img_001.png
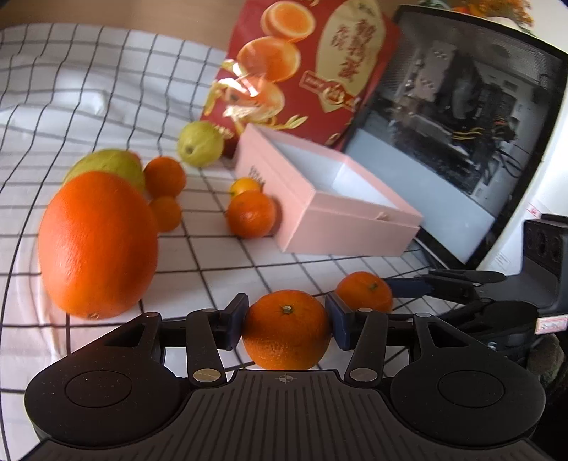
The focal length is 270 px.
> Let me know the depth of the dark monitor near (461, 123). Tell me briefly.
About 36.1cm from the camera.
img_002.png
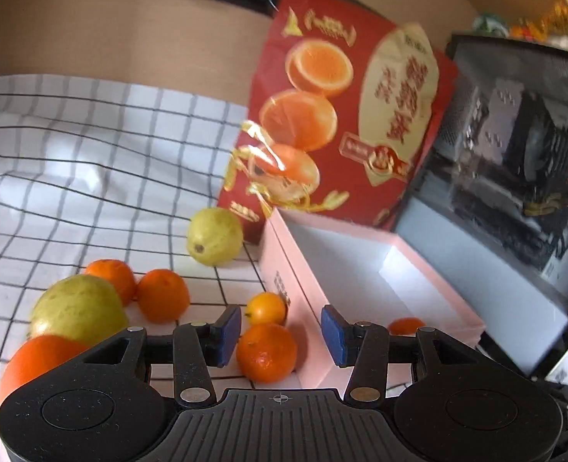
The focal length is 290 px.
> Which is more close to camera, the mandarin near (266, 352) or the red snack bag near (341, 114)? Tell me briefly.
The mandarin is closer to the camera.
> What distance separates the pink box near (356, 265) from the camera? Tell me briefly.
I'd say 39.9cm.
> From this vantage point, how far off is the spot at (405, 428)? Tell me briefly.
Around 4.7cm.
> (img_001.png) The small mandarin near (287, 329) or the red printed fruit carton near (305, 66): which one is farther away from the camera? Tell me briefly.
The red printed fruit carton is farther.
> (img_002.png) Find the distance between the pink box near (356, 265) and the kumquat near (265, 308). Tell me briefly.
Around 20.3cm, point to point.
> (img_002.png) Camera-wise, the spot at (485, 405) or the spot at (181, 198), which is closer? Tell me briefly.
The spot at (485, 405), by the look of it.
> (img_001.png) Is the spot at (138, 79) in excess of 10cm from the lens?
Yes.
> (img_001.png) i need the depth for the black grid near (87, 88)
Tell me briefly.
Around 24.1cm.
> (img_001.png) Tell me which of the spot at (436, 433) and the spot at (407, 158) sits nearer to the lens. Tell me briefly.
The closer one is the spot at (436, 433).
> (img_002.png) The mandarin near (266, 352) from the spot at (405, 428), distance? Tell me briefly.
Estimated: 14.5cm.
